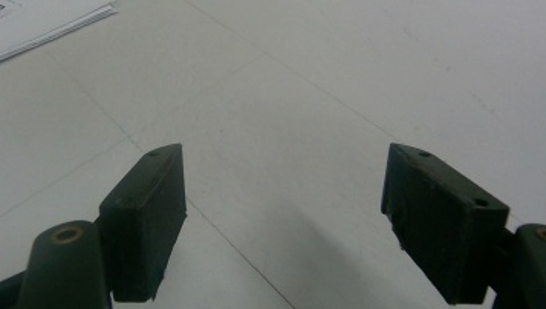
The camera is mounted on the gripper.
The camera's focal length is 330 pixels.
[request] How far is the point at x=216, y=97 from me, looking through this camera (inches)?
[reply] 6.6 inches.
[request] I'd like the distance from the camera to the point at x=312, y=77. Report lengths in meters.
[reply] 0.184 meters.
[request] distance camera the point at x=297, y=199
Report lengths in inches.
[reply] 5.5 inches.
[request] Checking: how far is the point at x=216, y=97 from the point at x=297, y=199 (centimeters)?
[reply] 6.8 centimeters.
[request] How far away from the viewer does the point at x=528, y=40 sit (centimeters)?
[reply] 22.6 centimeters.
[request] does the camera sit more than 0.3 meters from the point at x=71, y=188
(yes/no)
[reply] No.
